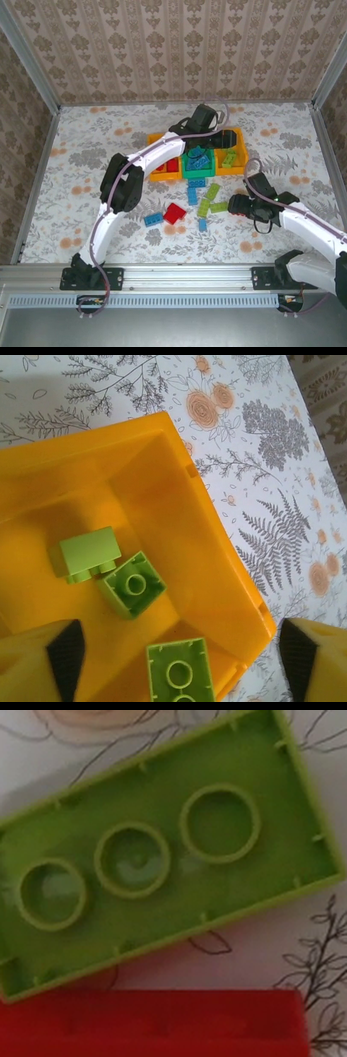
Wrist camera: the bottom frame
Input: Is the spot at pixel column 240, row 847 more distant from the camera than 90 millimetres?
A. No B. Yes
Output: B. Yes
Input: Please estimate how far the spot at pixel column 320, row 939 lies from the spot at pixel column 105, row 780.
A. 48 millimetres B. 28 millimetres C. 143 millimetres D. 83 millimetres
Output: A. 48 millimetres
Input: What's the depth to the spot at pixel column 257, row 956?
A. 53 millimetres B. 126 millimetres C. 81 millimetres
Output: B. 126 millimetres
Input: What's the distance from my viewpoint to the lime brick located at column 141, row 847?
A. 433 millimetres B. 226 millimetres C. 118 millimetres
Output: C. 118 millimetres
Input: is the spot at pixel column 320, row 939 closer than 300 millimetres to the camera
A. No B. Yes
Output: B. Yes
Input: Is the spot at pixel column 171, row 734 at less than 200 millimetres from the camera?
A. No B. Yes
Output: B. Yes
